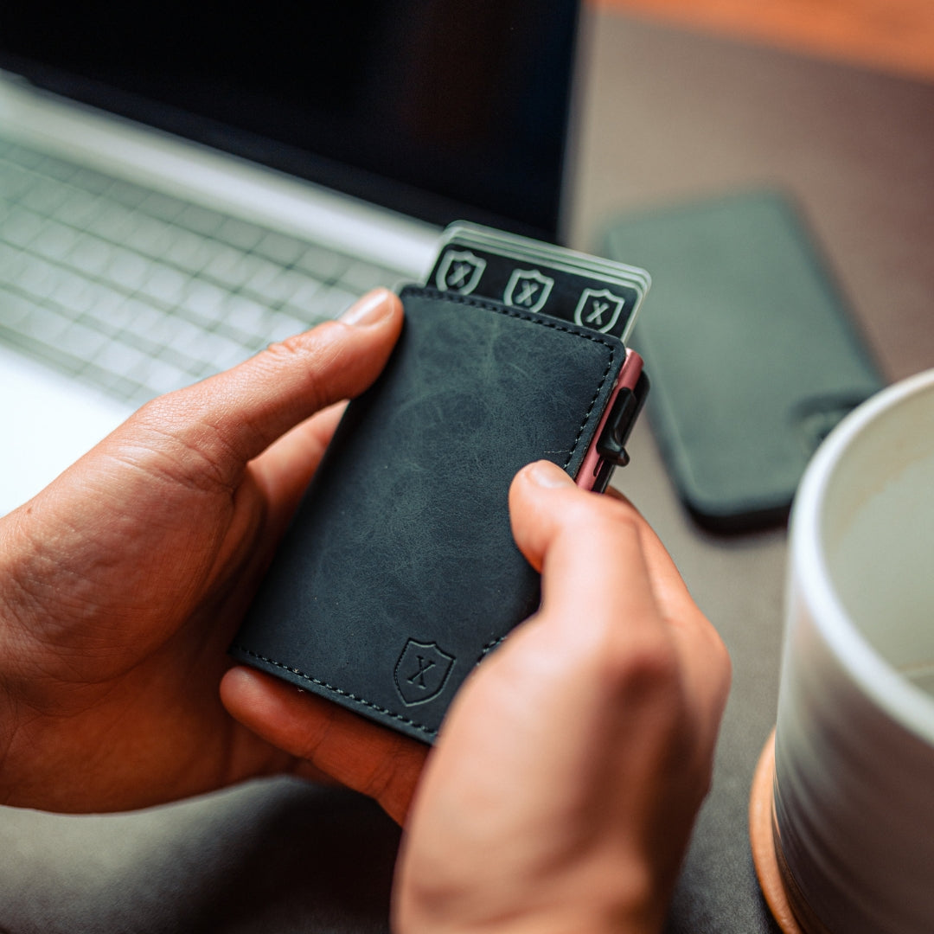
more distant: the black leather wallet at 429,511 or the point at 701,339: the point at 701,339
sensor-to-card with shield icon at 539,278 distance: 13.2 inches
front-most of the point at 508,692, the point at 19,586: the point at 508,692
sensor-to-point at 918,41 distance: 19.2 inches
